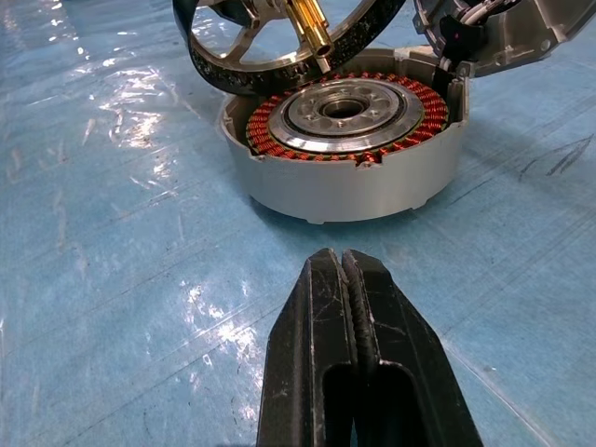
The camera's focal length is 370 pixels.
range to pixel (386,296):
7.3 centimeters.
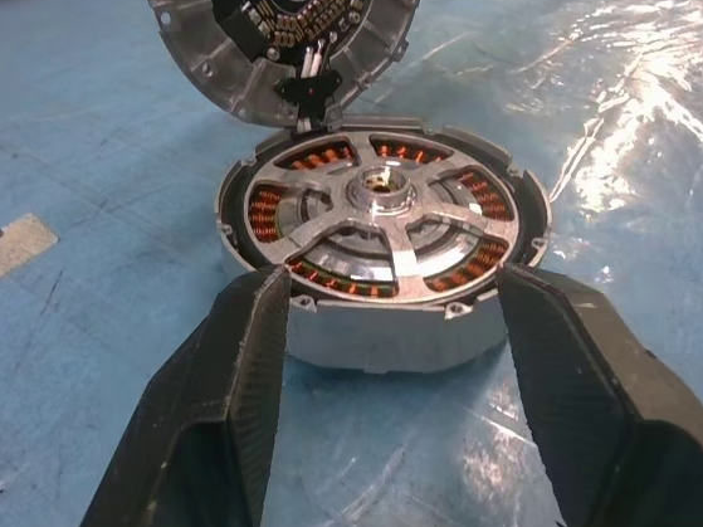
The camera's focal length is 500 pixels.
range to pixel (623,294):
16.5 centimeters.
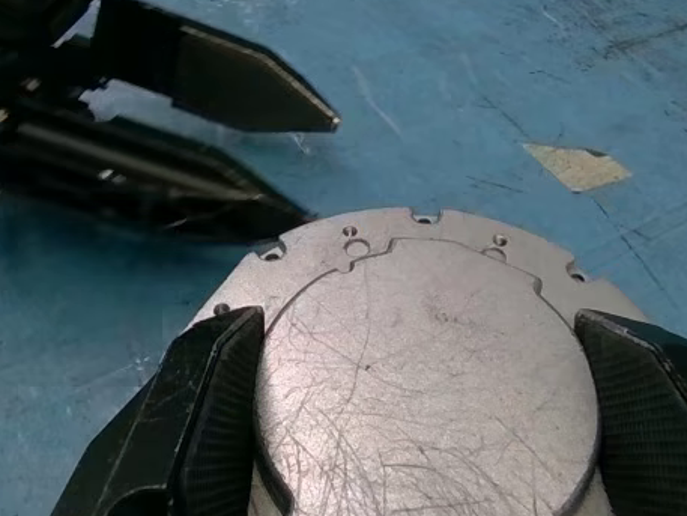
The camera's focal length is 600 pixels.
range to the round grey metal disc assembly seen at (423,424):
8.6 centimeters.
